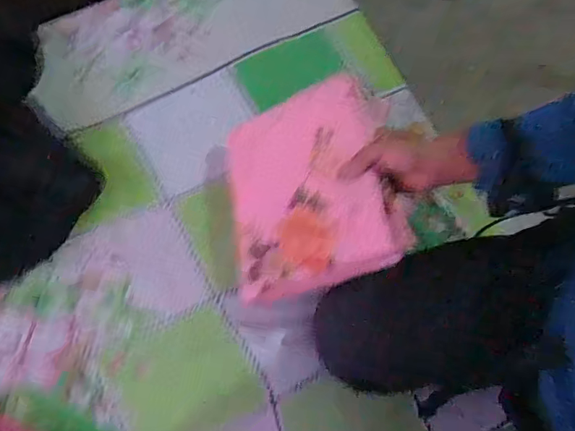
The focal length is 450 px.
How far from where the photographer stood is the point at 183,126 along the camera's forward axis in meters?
0.76

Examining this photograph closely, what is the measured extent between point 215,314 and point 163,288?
0.09 m

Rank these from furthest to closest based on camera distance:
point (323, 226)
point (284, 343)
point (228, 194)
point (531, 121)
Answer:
1. point (228, 194)
2. point (284, 343)
3. point (323, 226)
4. point (531, 121)

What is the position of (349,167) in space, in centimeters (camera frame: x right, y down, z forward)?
(7.8, -6.0, 56.7)

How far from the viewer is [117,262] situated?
69.7 centimetres

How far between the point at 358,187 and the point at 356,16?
0.41 metres

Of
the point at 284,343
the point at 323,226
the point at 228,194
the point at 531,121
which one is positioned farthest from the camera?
the point at 228,194

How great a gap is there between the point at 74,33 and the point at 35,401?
0.63 meters

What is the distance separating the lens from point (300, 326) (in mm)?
668

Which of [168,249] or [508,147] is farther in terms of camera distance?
[168,249]

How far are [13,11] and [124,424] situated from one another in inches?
40.77

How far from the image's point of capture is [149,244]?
0.70m

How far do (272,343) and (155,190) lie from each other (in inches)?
11.95

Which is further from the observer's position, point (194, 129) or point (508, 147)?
point (194, 129)

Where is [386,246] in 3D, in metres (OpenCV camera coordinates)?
(0.122, 0.039, 0.556)

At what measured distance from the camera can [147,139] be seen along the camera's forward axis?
74.3cm

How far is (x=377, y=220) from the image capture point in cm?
55.9

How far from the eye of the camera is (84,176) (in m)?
0.72

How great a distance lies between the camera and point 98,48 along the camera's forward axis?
0.83m

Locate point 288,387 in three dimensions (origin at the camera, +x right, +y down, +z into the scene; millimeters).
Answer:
(2, 244, 637)

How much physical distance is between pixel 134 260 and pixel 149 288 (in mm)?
49

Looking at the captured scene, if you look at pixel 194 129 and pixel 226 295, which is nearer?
pixel 226 295

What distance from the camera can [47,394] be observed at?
63.2 cm
